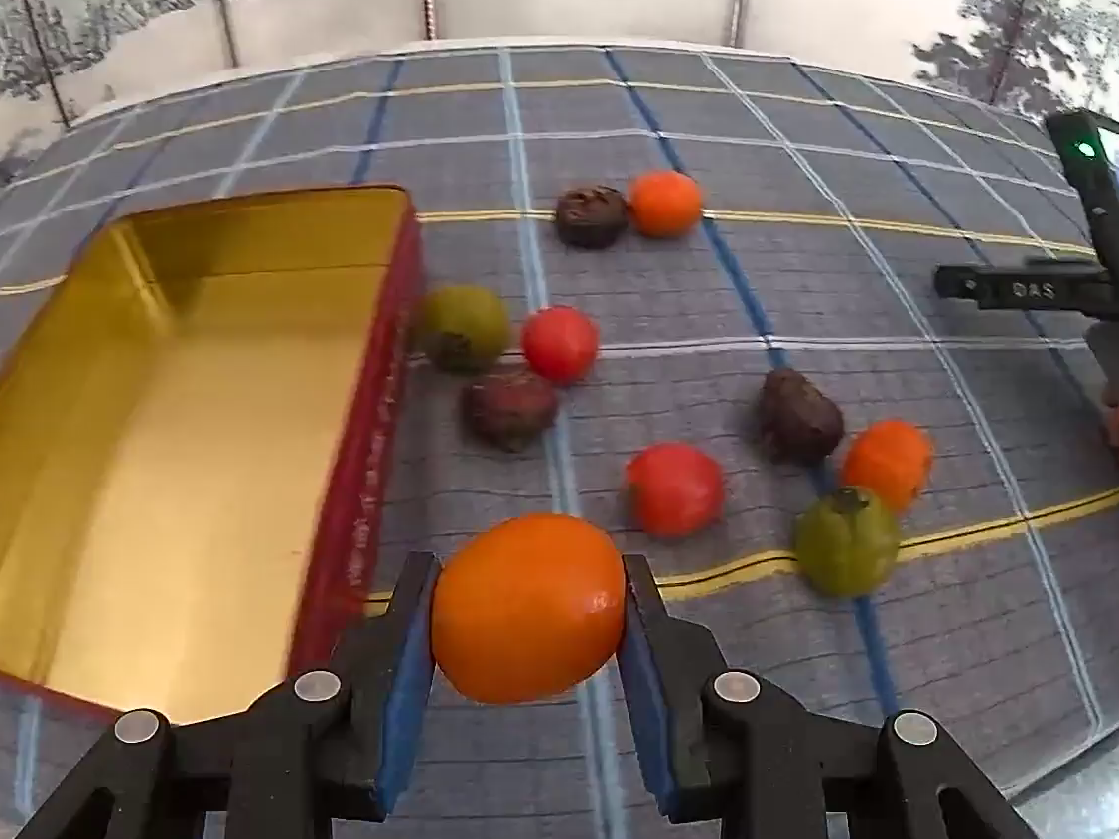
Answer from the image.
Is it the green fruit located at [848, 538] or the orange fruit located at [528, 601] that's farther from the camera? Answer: That would be the green fruit.
